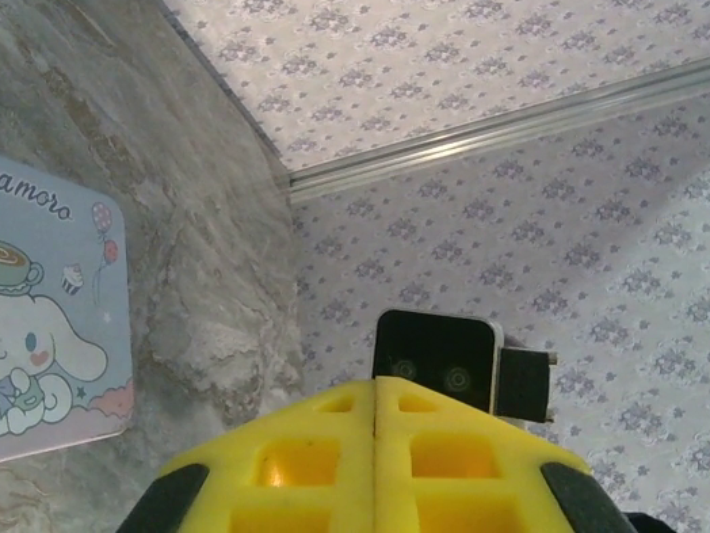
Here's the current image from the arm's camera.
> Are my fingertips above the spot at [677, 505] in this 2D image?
yes
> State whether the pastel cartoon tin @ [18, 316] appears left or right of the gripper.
left
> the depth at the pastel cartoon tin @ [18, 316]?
8.9 inches
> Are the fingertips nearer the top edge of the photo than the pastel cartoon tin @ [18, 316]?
no
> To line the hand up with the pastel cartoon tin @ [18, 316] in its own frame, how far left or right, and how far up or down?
left: 6.0 inches and down: 2.7 inches
